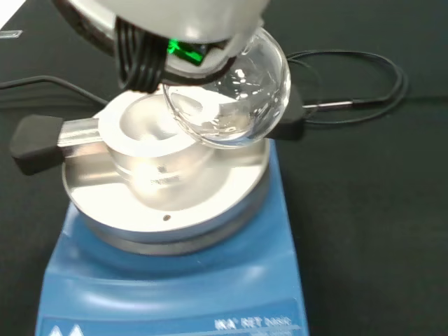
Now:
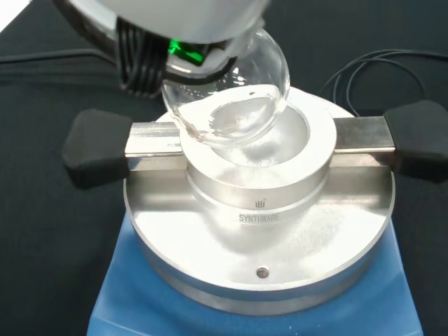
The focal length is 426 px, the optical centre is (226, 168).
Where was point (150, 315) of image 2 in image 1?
[91, 266]
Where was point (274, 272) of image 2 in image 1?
[176, 217]
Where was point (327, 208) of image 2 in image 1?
[217, 169]
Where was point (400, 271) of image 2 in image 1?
[282, 210]
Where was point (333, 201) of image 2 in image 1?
[222, 164]
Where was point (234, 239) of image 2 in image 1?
[147, 198]
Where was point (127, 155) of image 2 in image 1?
[59, 144]
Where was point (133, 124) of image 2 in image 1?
[64, 122]
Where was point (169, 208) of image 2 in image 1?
[98, 183]
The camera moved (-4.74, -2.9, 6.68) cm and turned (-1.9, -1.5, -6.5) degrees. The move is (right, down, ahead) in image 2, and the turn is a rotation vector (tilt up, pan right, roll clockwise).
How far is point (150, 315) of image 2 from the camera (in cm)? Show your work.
Match in image 1: (91, 266)
Lens distortion: small
With the camera's turn undone = (91, 266) rotated by (1.9, 1.5, 6.5) degrees = (95, 236)
Shift in y = 236 - 315 = -79 px
Pixels from centre = 236 - 168 = 68 px
Depth = (focal length * move down - pixels from centre * move ahead) / shift = (426 * (-2.9) - 68 * 6.68) / (-79) = (-1235.4 - 454.24) / (-79) = -1689.64 / (-79) = 21.4 cm
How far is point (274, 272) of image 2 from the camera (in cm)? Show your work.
Match in image 1: (176, 217)
Lens distortion: small
With the camera's turn undone = (176, 217) rotated by (1.9, 1.5, 6.5) degrees = (183, 197)
Shift in x = 183 - 274 = -91 px
Pixels from centre = 183 - 226 = -43 px
Depth = (focal length * move right - pixels from centre * move ahead) / shift = (426 * (-4.74) - (-43) * 6.68) / (-91) = (-2019.24 - (-287.24)) / (-91) = -1732 / (-91) = 19.0 cm
